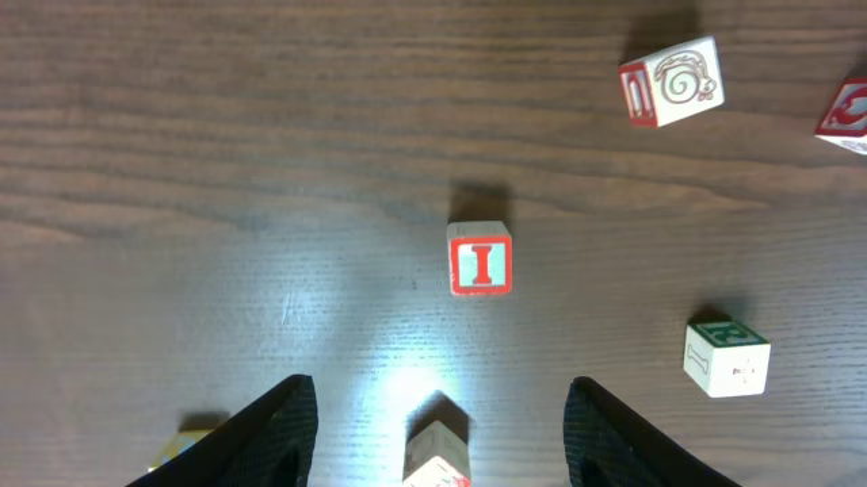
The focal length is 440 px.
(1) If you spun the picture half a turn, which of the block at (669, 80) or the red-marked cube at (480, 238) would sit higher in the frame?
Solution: the red-marked cube
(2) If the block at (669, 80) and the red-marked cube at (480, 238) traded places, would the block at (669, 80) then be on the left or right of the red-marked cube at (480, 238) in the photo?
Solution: left
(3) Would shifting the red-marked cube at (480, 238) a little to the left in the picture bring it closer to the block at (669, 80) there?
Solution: no
